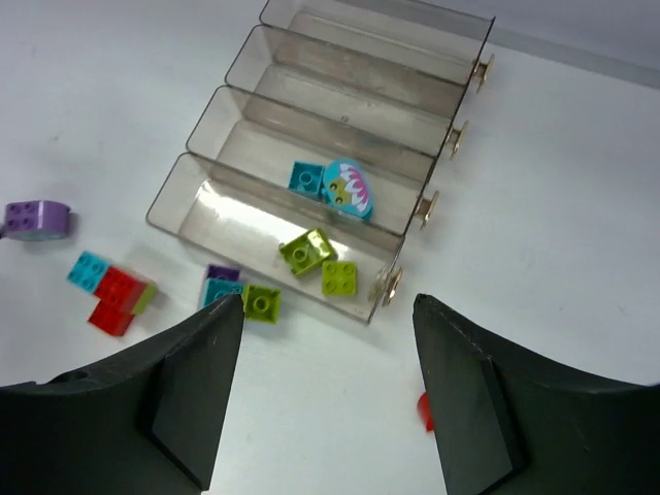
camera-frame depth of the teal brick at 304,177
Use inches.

From the viewpoint of this photo, the teal brick at 304,177 is 16.3 in away.

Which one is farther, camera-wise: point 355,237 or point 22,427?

Between point 22,427 and point 355,237, the one that lies farther from the camera is point 355,237.

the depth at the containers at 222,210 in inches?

In this image, the depth of the containers at 222,210 is roughly 17.0 in.

